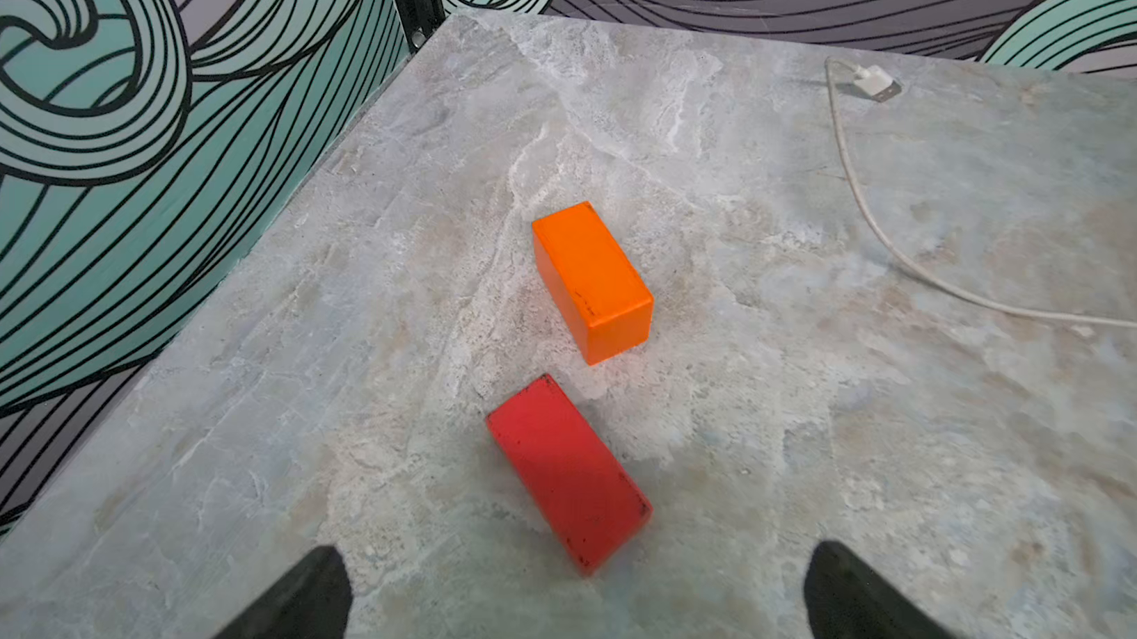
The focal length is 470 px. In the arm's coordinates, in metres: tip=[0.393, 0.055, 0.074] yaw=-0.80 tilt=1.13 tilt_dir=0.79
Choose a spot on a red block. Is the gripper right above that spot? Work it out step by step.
Red block: at (593, 505)
Going straight down, the gripper lands at: (583, 611)
Error right in the image ≈ 0.005 m
Error up in the image ≈ 0.026 m
Image right, in the arm's axes = (cos(yaw), sin(yaw)) = (cos(-0.80), sin(-0.80)) = (0.697, -0.717)
Image up, in the arm's axes = (-sin(yaw), cos(yaw)) = (0.717, 0.697)
Move = error right × image right + error up × image up = 0.005 × (0.697, -0.717) + 0.026 × (0.717, 0.697) = (0.022, 0.015) m
Target = tip + move = (0.393, 0.055) + (0.022, 0.015) = (0.415, 0.070) m
Distance to move = √(0.022² + 0.015²) = 0.027 m
Lined up (within 0.02 m)? 0.027 ≥ 0.02, so no
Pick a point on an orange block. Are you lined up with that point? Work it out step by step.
Orange block: at (589, 277)
Going straight down, the gripper lands at: (583, 611)
Error right in the image ≈ 0.005 m
Error up in the image ≈ 0.104 m
Image right, in the arm's axes = (cos(yaw), sin(yaw)) = (cos(-0.80), sin(-0.80)) = (0.697, -0.717)
Image up, in the arm's axes = (-sin(yaw), cos(yaw)) = (0.717, 0.697)
Move = error right × image right + error up × image up = 0.005 × (0.697, -0.717) + 0.104 × (0.717, 0.697) = (0.078, 0.069) m
Target = tip + move = (0.393, 0.055) + (0.078, 0.069) = (0.471, 0.124) m
Distance to move = √(0.078² + 0.069²) = 0.104 m
Lined up (within 0.02 m)? 0.104 ≥ 0.02, so no
